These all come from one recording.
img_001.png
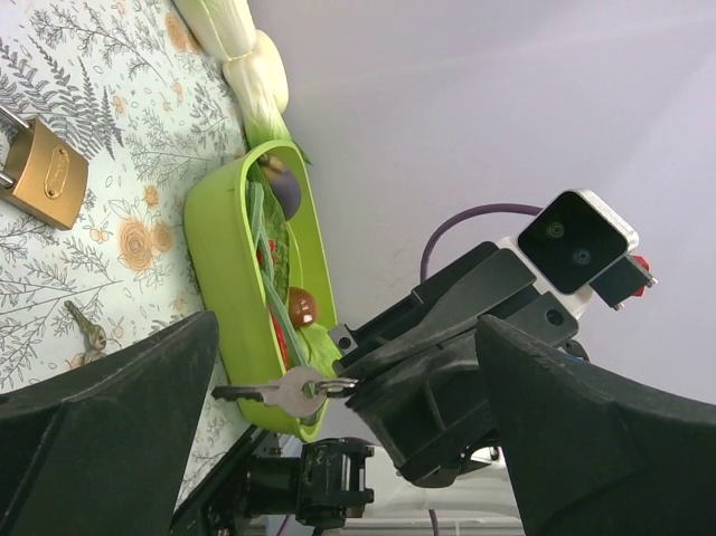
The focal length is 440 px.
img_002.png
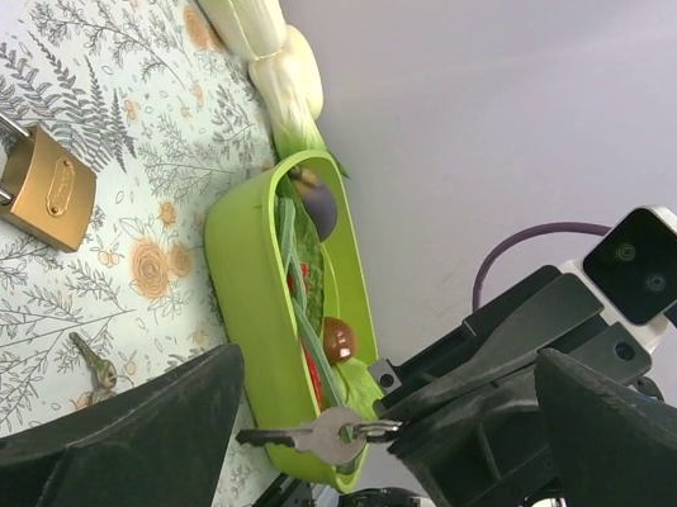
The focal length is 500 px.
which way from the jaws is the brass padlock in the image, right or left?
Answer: left
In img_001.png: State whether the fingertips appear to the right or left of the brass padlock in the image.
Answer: right
